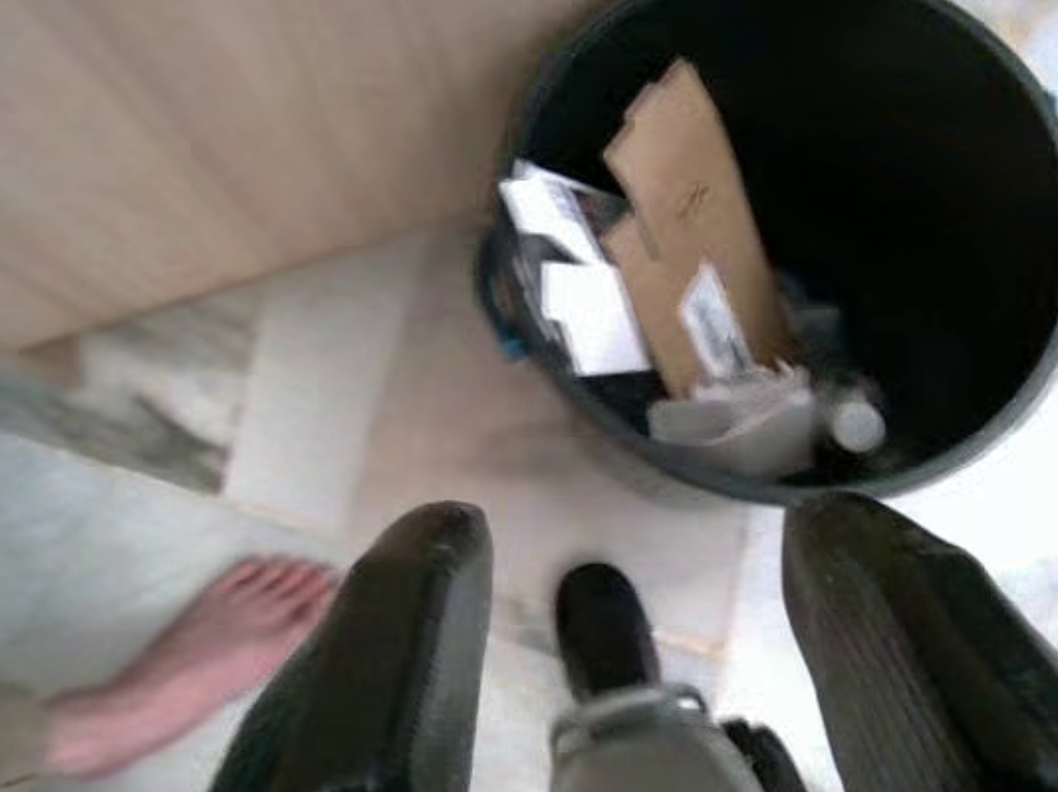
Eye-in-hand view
Jaw opening for the white cap at (856, 425)? A rough figure will do. Tell me briefly. -> About 4cm, judging by the image.
What is the distance between the camera and the white cap at (856, 425)? A rough figure will do. Tell me briefly. -> Its depth is about 50cm.
